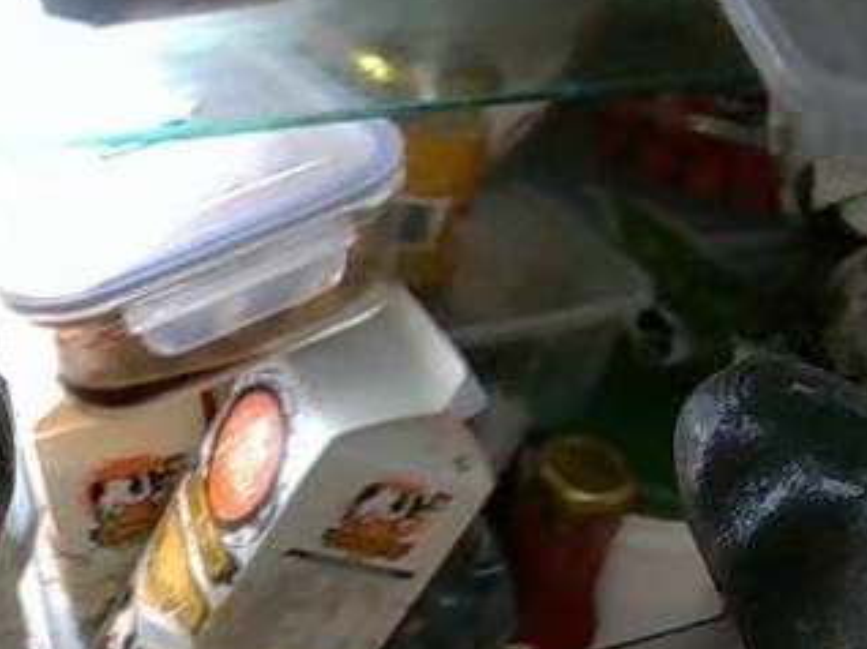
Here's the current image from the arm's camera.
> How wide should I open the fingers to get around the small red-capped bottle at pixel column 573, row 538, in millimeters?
43 mm
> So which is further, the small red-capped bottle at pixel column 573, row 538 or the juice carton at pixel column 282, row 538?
The small red-capped bottle
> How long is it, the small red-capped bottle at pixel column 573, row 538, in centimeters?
8.8 cm
